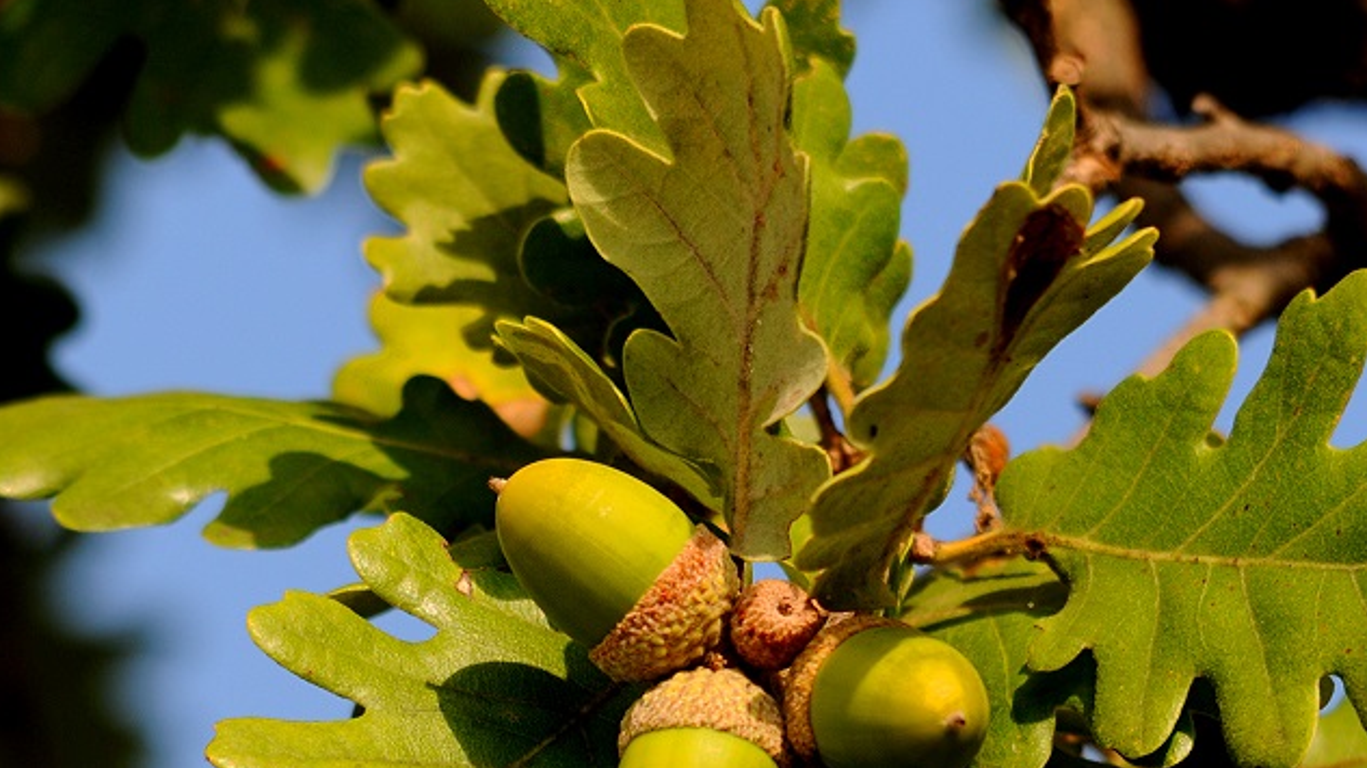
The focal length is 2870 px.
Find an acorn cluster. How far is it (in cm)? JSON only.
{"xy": [723, 676], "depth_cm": 30.8}
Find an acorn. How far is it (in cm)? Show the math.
Location: (615, 565)
Opposite edges: (509, 479), (714, 645)
Size in the image = sqrt((714 - 509)^2 + (645 - 479)^2) = 264 px
Physical size: about 2.8 cm
Distance from the camera = focal length * physical size / size in the image = 2870 * 2.8 / 264 = 30.4 cm
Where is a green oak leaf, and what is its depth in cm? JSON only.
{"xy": [714, 258], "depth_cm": 30.4}
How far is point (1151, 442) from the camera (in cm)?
31.6
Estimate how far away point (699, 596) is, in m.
0.308
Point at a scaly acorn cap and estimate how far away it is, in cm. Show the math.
Location: (712, 712)
Opposite edges: (636, 699), (781, 723)
Size in the image = sqrt((781 - 636)^2 + (723 - 699)^2) = 147 px
Physical size: about 1.6 cm
Distance from the camera = focal length * physical size / size in the image = 2870 * 1.6 / 147 = 31.2 cm
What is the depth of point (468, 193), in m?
0.375
